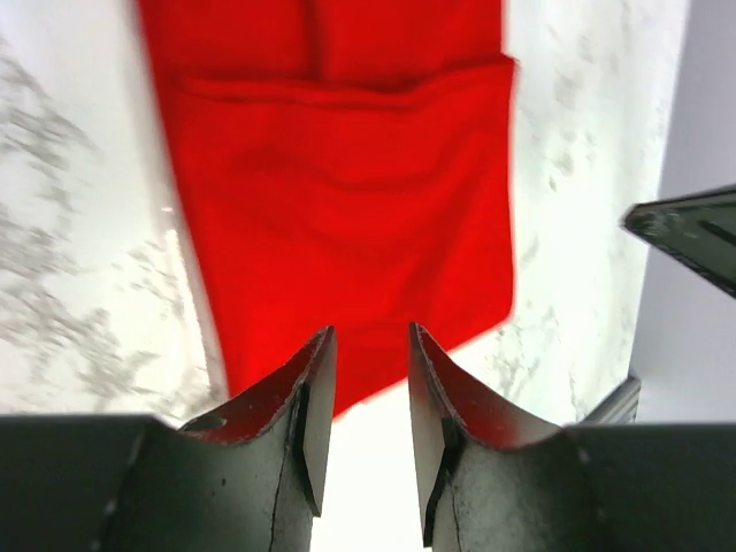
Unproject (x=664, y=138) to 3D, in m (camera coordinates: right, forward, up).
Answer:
(0.370, 0.569, 0.178)

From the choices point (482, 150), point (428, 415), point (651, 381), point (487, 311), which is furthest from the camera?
point (651, 381)

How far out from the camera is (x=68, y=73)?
0.569 feet

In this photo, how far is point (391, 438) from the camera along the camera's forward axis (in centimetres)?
36.5

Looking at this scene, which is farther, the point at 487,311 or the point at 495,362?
the point at 495,362

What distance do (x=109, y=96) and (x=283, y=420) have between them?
0.175m

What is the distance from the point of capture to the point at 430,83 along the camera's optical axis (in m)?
0.266

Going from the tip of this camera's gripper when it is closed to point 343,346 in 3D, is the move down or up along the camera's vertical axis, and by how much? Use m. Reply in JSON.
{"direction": "down", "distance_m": 0.024}

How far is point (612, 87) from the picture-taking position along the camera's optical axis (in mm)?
450

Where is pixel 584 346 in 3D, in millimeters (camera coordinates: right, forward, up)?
(270, 576, -89)

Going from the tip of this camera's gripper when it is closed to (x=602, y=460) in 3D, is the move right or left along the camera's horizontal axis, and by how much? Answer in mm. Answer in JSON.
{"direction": "right", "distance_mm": 18}

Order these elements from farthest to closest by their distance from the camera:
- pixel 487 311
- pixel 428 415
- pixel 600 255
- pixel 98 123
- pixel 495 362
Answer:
pixel 600 255
pixel 495 362
pixel 487 311
pixel 98 123
pixel 428 415

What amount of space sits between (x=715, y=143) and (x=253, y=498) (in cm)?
74.0

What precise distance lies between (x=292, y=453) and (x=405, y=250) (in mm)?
227

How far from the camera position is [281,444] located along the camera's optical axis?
0.063 m

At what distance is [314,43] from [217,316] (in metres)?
0.143

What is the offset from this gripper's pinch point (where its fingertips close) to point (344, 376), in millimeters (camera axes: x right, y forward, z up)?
(-18, 139, -45)

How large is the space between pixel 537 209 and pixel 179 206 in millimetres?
320

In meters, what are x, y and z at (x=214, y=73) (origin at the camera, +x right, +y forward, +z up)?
(-0.071, 0.198, 0.090)

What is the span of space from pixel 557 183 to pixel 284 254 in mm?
301

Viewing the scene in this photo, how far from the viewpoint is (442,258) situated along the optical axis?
0.312 m

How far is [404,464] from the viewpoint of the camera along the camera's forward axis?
0.386 m

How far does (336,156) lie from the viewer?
24.2 cm

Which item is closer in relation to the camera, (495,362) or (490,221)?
(490,221)

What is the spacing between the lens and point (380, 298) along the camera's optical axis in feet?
0.951

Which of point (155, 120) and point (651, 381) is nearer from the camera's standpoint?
point (155, 120)

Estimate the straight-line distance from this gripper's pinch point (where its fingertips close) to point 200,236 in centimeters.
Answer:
10.8
